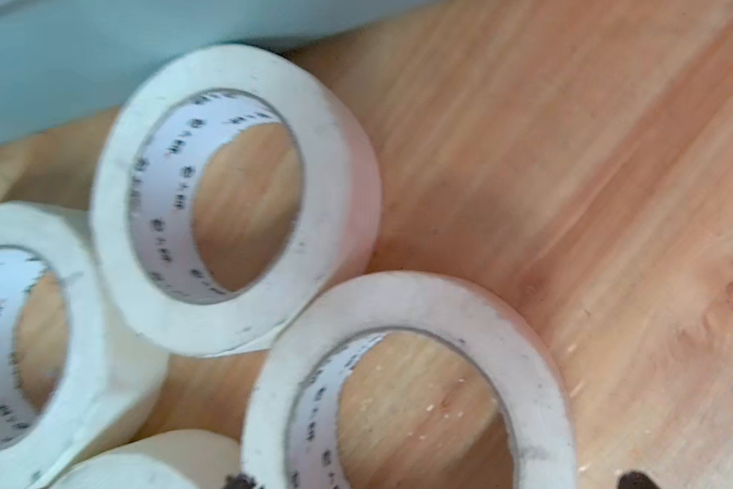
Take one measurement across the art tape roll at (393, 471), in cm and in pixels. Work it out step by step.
True size ≈ 11.3 cm
Opposite edges: (246, 471), (575, 471)
Size in pixels = 575 − 246 = 329 px
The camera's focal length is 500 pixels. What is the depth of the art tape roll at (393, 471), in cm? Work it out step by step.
Distance = focal length × true size / size in pixels = 500 × 11.3 / 329 = 17.2 cm
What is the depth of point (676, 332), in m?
0.183
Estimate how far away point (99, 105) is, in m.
0.243
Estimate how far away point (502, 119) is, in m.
0.211
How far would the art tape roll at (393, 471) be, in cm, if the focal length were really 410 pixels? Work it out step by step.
Distance = focal length × true size / size in pixels = 410 × 11.3 / 329 = 14.1 cm
